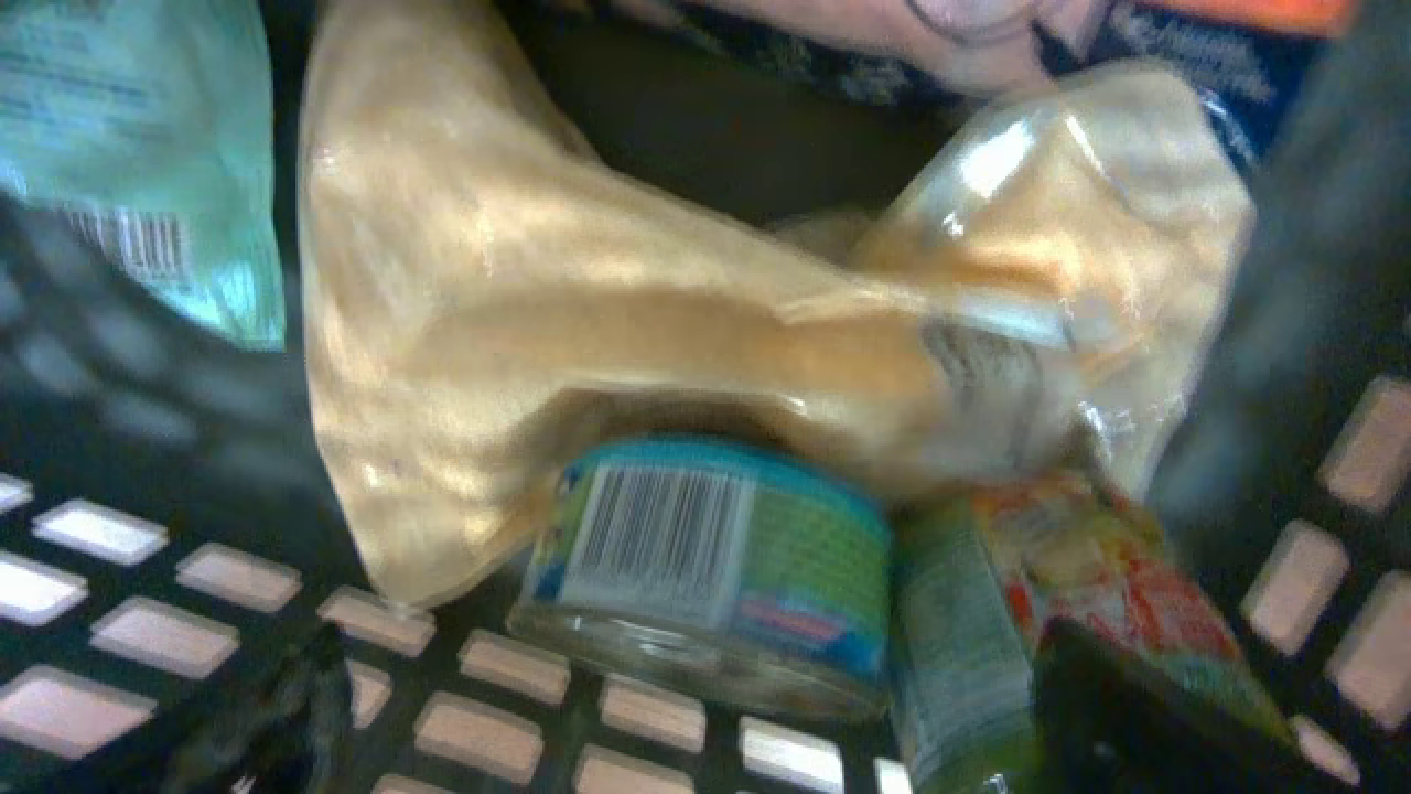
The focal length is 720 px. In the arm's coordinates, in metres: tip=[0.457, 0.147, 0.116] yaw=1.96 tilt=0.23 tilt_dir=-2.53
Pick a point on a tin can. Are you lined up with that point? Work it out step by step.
Tin can: at (706, 567)
Going straight down, the gripper lands at: (708, 561)
Error right in the picture ≈ 0.000 m
Error up in the picture ≈ -0.001 m
Picture right, in the arm's axes = (cos(yaw), sin(yaw)) = (cos(1.96), sin(1.96)) = (-0.379, 0.925)
Picture up, in the arm's axes = (-sin(yaw), cos(yaw)) = (-0.925, -0.379)
Move = error right × picture right + error up × picture up = 0.000 × (-0.379, 0.925) + (-0.001) × (-0.925, -0.379) = (0.001, 0.000) m
New position = tip + move = (0.457, 0.147) + (0.001, 0.000) = (0.458, 0.147) m
Length of the move = √(0.001² + 0.000²) = 0.001 m
Lined up (within 0.02 m)? 0.001 < 0.02, so yes
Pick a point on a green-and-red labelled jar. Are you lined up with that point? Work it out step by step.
Green-and-red labelled jar: at (1037, 607)
Going straight down, the gripper lands at: (708, 561)
Error right in the picture ≈ 0.059 m
Error up in the picture ≈ -0.010 m
Picture right, in the arm's axes = (cos(yaw), sin(yaw)) = (cos(1.96), sin(1.96)) = (-0.379, 0.925)
Picture up, in the arm's axes = (-sin(yaw), cos(yaw)) = (-0.925, -0.379)
Move = error right × picture right + error up × picture up = 0.059 × (-0.379, 0.925) + (-0.010) × (-0.925, -0.379) = (-0.013, 0.058) m
New position = tip + move = (0.457, 0.147) + (-0.013, 0.058) = (0.444, 0.205) m
Length of the move = √((-0.013)² + 0.058²) = 0.059 m
Lined up (within 0.02 m)? 0.059 ≥ 0.02, so no
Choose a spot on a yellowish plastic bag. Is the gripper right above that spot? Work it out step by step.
Yellowish plastic bag: at (552, 331)
Going straight down, the gripper lands at: (708, 561)
Error right in the picture ≈ -0.031 m
Error up in the picture ≈ 0.037 m
Picture right, in the arm's axes = (cos(yaw), sin(yaw)) = (cos(1.96), sin(1.96)) = (-0.379, 0.925)
Picture up, in the arm's axes = (-sin(yaw), cos(yaw)) = (-0.925, -0.379)
Move = error right × picture right + error up × picture up = -0.031 × (-0.379, 0.925) + 0.037 × (-0.925, -0.379) = (-0.022, -0.043) m
New position = tip + move = (0.457, 0.147) + (-0.022, -0.043) = (0.435, 0.104) m
Length of the move = √((-0.022)² + (-0.043)²) = 0.048 m
Lined up (within 0.02 m)? 0.048 ≥ 0.02, so no
